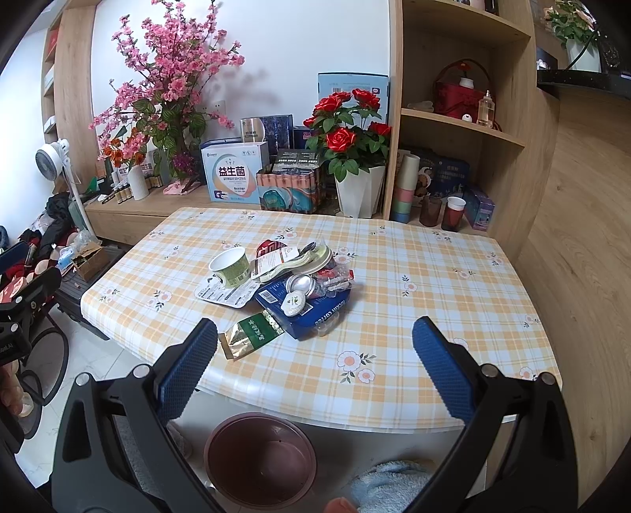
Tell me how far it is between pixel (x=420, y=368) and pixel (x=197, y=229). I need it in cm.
73.3

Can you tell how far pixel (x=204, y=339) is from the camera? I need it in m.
0.096

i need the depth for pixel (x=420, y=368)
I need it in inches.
13.9

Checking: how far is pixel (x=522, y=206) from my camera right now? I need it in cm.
57.7

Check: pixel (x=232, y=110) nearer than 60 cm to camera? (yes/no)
No

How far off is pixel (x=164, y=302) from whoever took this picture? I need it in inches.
18.6

